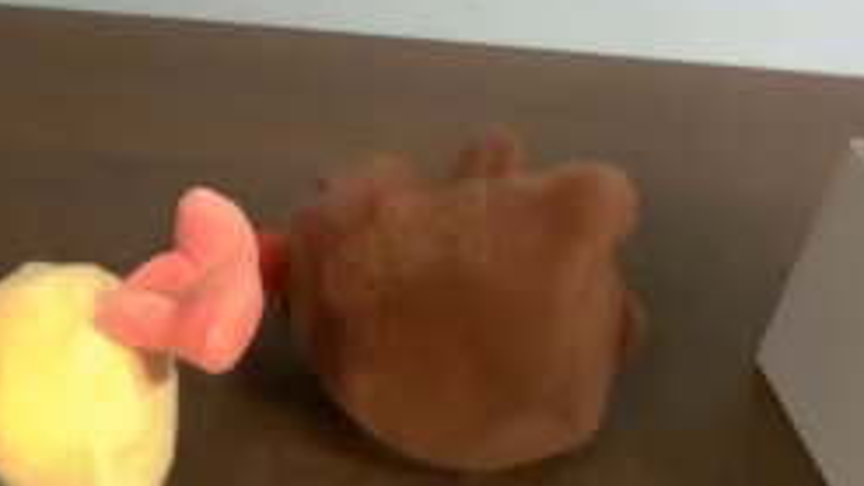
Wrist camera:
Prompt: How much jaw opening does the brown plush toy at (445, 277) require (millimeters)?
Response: To grasp the brown plush toy at (445, 277), the gripper must open about 96 millimeters.

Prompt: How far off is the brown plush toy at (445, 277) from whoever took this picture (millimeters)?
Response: From the lens, the brown plush toy at (445, 277) is about 328 millimeters away.

